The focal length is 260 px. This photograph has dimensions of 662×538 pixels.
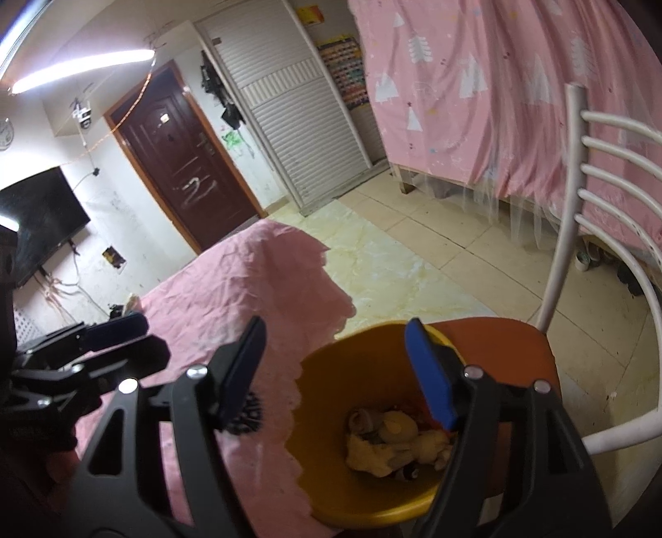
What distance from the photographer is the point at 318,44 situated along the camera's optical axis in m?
1.528

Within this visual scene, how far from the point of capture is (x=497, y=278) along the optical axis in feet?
3.099

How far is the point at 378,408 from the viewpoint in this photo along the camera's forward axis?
38.0cm

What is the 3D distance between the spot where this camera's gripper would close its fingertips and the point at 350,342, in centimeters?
18.4

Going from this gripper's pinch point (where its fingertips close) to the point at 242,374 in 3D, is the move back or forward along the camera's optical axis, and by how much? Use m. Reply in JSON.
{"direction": "back", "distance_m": 0.048}

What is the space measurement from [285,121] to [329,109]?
1.258ft

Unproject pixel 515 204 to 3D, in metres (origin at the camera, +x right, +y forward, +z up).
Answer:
(0.755, 0.856, 0.237)

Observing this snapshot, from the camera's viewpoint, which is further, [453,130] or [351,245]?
[351,245]

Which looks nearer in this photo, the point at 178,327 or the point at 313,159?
the point at 178,327

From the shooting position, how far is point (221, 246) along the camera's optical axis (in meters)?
0.369

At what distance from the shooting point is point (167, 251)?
234.8 cm

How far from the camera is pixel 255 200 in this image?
2.513 m

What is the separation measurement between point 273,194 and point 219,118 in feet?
3.294

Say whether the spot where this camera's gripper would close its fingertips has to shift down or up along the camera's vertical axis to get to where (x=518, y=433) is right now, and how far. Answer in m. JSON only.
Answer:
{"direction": "down", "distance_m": 0.017}

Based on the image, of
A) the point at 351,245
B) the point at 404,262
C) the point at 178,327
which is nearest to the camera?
the point at 178,327

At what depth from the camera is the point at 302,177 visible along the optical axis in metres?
2.010

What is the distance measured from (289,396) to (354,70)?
7.699ft

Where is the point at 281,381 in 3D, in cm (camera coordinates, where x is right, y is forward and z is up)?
(-5.1, 21.6, -11.2)

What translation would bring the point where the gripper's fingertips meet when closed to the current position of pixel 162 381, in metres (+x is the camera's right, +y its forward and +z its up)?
(-0.170, 0.057, -0.081)

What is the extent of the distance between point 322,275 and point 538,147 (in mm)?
982

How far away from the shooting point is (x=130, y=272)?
1571 millimetres

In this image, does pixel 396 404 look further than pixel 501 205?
No

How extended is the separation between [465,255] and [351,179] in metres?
1.348

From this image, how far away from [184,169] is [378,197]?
1.909 m

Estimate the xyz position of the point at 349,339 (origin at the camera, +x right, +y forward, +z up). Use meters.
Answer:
(0.017, 0.299, -0.096)

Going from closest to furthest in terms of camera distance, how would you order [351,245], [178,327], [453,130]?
[178,327] → [453,130] → [351,245]

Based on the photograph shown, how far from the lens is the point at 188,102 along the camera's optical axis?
70.91 inches
